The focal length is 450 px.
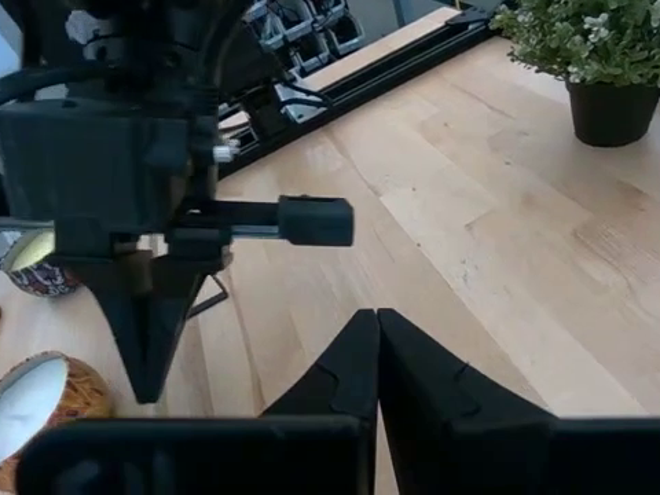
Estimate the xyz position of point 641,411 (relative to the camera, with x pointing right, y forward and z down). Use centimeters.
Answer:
(19.7, 27.6, 10.4)

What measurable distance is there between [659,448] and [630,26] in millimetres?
380

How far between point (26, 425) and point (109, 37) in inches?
6.80

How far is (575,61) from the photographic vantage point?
333 mm

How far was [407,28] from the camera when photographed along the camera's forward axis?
789 millimetres

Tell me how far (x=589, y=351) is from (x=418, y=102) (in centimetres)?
42.1

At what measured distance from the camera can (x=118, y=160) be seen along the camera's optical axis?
131 mm

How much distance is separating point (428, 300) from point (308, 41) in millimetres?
2041

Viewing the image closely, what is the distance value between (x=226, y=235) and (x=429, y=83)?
54.4 cm

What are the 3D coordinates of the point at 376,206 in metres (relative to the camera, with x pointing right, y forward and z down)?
(0.052, 0.500, -0.046)

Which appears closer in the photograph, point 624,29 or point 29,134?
point 29,134

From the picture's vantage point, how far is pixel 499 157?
484 millimetres

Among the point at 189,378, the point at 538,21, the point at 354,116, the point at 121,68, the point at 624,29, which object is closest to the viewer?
the point at 121,68

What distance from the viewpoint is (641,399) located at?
0.921ft

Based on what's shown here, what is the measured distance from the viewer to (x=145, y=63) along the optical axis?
0.577 feet

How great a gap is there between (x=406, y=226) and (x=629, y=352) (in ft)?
0.739

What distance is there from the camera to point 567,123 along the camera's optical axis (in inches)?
19.02

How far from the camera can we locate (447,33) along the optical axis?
2.300ft

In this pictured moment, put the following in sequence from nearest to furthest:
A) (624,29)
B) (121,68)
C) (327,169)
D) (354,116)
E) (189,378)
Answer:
(121,68)
(624,29)
(189,378)
(327,169)
(354,116)

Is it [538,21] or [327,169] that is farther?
[327,169]

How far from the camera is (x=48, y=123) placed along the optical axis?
13.0 cm

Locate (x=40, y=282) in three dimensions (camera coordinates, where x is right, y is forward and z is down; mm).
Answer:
(-202, 307, 24)

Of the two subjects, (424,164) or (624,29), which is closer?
(624,29)
